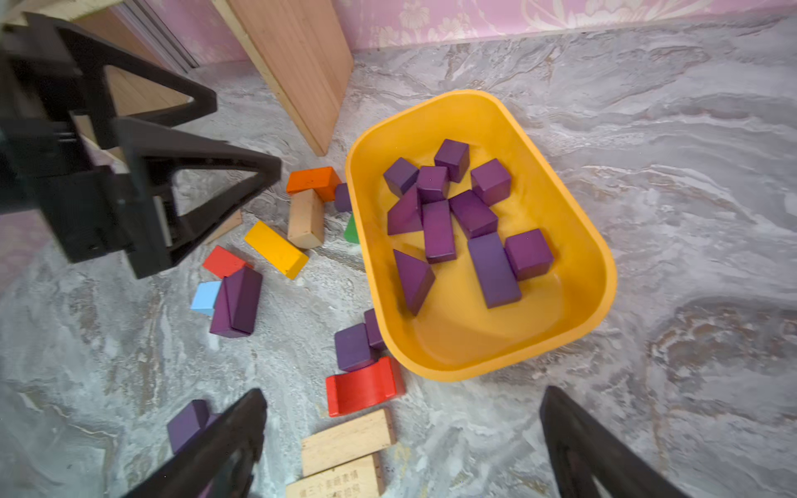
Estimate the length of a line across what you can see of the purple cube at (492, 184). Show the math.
Real span ~ 3.8 cm
Endpoints: (482, 165), (500, 200)
Span in pixels = sqrt((500 - 482)**2 + (200 - 165)**2) = 39 px
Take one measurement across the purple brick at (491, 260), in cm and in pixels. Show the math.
Real span ~ 6.2 cm
Endpoints: (483, 235), (505, 304)
Span in pixels = sqrt((505 - 483)**2 + (304 - 235)**2) = 72 px
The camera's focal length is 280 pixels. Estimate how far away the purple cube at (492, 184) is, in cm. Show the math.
Depth = focal length * real span / span in pixels = 280 * 3.8 / 39 = 27.3 cm
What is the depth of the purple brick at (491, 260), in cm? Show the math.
Depth = focal length * real span / span in pixels = 280 * 6.2 / 72 = 24.1 cm
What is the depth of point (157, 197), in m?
0.122
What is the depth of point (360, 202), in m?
0.272
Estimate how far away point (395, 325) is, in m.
0.222
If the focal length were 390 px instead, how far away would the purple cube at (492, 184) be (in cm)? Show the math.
Depth = focal length * real span / span in pixels = 390 * 3.8 / 39 = 38.0 cm
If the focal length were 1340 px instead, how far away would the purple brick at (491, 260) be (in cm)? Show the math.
Depth = focal length * real span / span in pixels = 1340 * 6.2 / 72 = 115.4 cm
